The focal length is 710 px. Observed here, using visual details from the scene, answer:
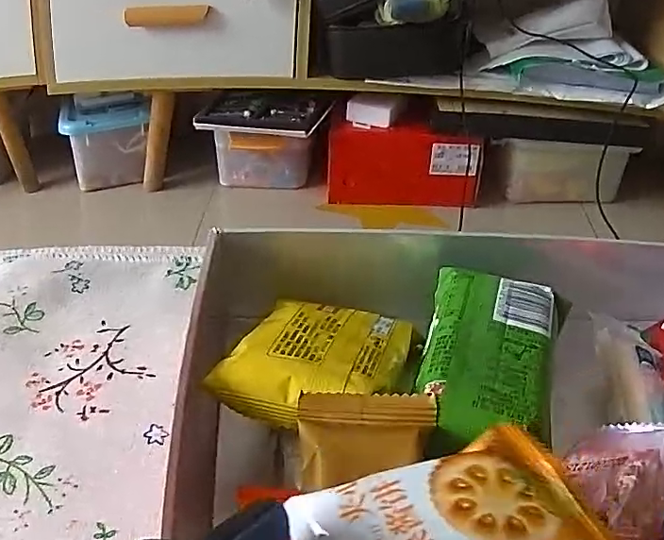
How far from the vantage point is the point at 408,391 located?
23.2 cm

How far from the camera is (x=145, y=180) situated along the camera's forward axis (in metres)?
1.10

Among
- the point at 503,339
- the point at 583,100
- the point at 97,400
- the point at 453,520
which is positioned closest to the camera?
the point at 453,520

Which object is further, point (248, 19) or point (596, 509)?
point (248, 19)

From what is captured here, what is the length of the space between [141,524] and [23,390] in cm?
8.9

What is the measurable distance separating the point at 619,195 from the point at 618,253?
89.0 centimetres

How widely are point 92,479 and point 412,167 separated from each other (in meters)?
0.85

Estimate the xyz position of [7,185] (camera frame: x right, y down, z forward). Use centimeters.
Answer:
(-57.1, -15.5, 112.7)

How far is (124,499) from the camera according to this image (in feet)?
0.75

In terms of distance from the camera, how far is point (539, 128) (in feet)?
3.23

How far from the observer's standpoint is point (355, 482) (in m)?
0.17

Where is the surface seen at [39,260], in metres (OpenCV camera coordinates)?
(-0.152, -0.008, 0.341)

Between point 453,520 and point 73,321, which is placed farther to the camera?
point 73,321

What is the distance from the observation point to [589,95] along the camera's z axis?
91.0 centimetres

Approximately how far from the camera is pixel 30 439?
9.84 inches

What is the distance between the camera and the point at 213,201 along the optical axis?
107.7cm

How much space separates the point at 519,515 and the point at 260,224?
894 mm

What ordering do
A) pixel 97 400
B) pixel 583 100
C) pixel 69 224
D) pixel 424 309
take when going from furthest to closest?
pixel 69 224 → pixel 583 100 → pixel 424 309 → pixel 97 400

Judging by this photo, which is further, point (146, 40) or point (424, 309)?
point (146, 40)

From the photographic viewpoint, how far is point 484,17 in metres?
0.99

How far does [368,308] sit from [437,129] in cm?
74.7

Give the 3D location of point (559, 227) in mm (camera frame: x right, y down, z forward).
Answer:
(343, -69, 1029)

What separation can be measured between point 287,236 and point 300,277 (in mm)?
19
